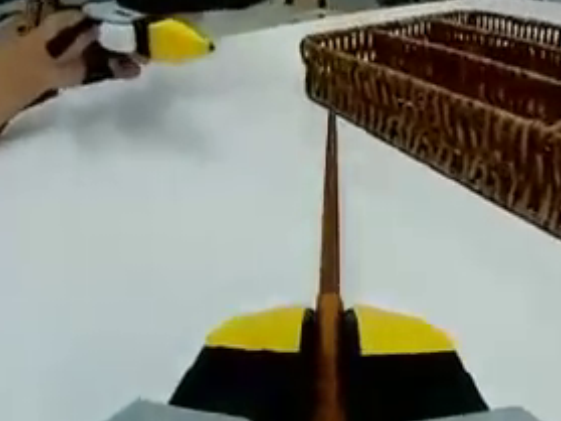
Give me the range from the camera to pixel column 198, row 295. [m] Round it.
0.16
Let me know the depth of pixel column 531, row 240. [m] Round it.
0.17
Depth-wise, which is further back, pixel column 473, row 401 or pixel column 17, row 373?
pixel column 17, row 373
dist pixel column 17, row 373 to pixel column 531, row 240? [m] Round it.
0.21
